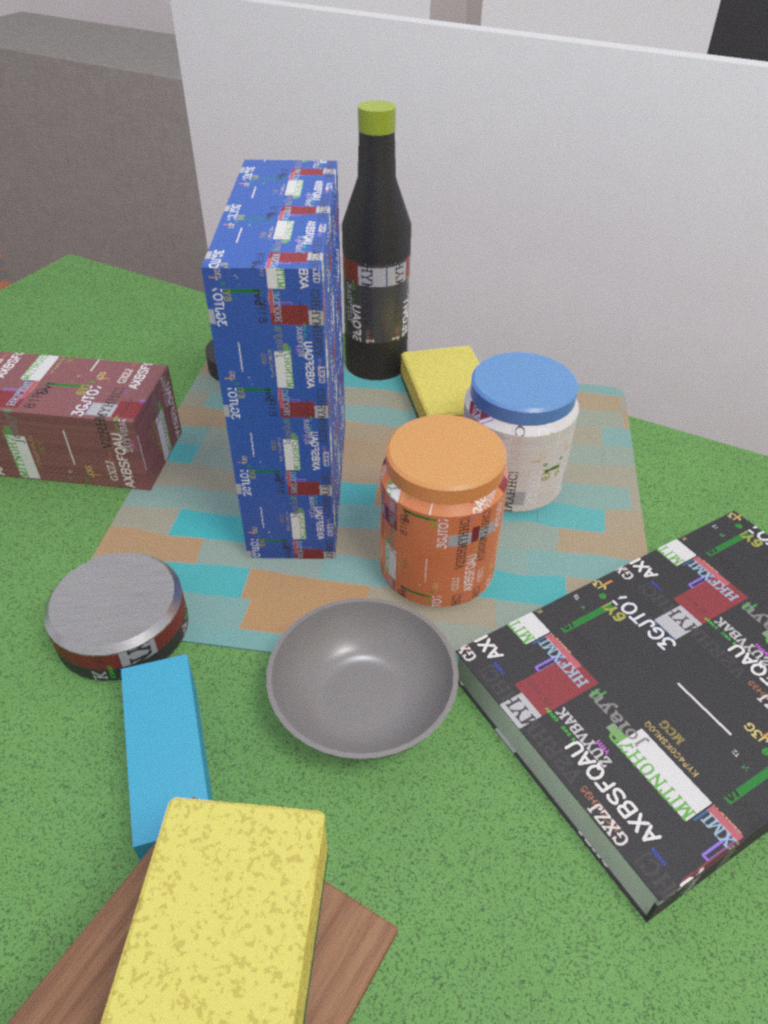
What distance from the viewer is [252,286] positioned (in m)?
0.42

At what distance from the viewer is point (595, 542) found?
1.900ft

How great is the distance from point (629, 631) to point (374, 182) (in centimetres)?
40.0

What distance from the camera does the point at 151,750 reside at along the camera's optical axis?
412 mm

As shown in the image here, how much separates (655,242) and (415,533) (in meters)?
0.56

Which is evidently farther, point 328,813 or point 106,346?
point 106,346

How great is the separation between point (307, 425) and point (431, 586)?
0.436 feet

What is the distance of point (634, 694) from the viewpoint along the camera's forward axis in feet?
1.48

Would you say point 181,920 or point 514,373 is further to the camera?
point 514,373

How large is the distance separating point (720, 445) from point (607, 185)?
345mm

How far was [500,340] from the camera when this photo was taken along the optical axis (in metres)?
1.02

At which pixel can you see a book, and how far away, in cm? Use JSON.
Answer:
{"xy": [645, 708], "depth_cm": 44.5}

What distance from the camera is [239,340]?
440 millimetres

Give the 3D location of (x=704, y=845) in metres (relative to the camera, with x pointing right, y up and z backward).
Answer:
(0.160, -0.167, -0.387)

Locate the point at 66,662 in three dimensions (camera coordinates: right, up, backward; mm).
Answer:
(-197, -93, -480)

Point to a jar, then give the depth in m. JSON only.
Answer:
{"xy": [527, 421], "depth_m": 0.541}

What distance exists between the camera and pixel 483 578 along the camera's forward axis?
1.717 feet

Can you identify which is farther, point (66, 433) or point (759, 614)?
point (66, 433)

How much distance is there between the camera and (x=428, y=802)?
0.43 meters
